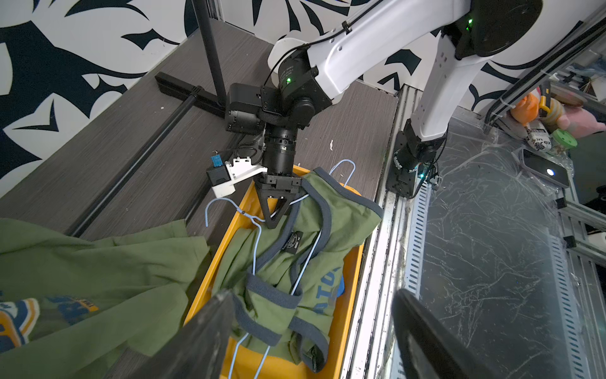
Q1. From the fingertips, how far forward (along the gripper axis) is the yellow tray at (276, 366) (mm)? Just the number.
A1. 128

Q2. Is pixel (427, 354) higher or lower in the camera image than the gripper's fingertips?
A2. lower

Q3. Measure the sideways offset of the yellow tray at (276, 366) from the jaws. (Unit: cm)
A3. 5.6 to the left

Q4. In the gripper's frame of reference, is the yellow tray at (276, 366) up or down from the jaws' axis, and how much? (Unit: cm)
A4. 33.9 down

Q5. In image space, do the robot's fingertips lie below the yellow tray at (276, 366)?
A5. no

